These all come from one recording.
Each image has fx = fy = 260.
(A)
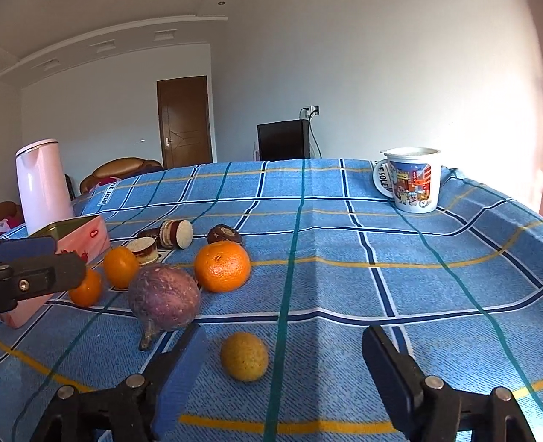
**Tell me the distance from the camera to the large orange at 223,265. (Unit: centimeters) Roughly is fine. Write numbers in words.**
nineteen centimetres

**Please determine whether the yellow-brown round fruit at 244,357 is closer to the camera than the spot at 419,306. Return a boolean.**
true

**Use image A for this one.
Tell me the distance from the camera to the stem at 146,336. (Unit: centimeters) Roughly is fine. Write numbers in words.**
fourteen centimetres

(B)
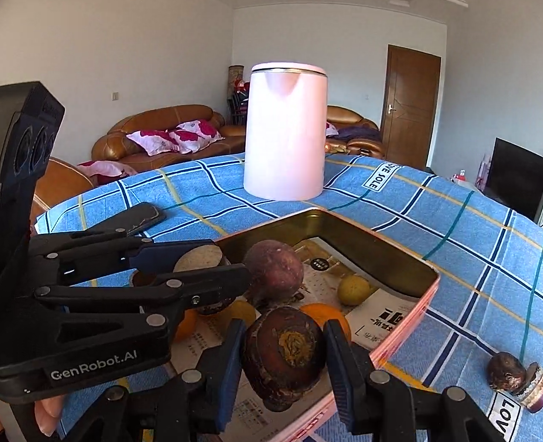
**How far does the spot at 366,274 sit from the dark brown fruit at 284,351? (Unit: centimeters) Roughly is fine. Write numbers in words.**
seventeen centimetres

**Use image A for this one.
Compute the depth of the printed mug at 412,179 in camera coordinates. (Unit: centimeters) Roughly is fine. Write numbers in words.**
thirty-six centimetres

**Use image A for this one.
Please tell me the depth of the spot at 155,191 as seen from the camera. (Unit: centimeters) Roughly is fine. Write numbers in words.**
fifty-three centimetres

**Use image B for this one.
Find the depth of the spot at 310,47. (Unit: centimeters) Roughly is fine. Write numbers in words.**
three hundred fifty-two centimetres

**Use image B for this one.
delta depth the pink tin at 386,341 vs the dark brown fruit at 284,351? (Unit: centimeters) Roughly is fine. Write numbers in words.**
three centimetres

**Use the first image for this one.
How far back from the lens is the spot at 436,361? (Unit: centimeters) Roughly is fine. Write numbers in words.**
eleven centimetres

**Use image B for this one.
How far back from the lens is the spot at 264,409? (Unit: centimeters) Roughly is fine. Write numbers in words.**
thirteen centimetres

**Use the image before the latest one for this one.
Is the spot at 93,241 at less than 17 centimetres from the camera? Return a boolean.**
false

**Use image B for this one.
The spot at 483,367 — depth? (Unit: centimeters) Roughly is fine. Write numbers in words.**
thirteen centimetres

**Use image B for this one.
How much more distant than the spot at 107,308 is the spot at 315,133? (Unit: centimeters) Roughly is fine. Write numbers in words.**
thirty centimetres

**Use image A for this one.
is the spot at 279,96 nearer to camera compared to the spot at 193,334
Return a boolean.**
false

